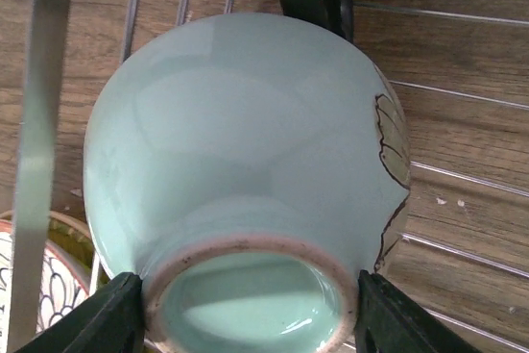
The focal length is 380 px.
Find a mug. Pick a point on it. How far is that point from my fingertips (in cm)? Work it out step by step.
Where the fingertips would meet: pixel (250, 296), depth ≈ 9.5 cm
Mug: pixel (247, 164), depth ≈ 9.1 cm
Ahead = object depth - fingertip depth = 9.1 - 9.5 = -0.4 cm
Right of the fingertips ≈ -0.1 cm
Down from the fingertips ≈ -3.3 cm
Distance = sqrt(ahead^2 + right^2 + down^2) = sqrt((-0.4)^2 + (-0.1)^2 + (-3.3)^2) = 3.3 cm
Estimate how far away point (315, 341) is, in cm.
9.5
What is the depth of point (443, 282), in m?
0.180
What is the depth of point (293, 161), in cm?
9.2
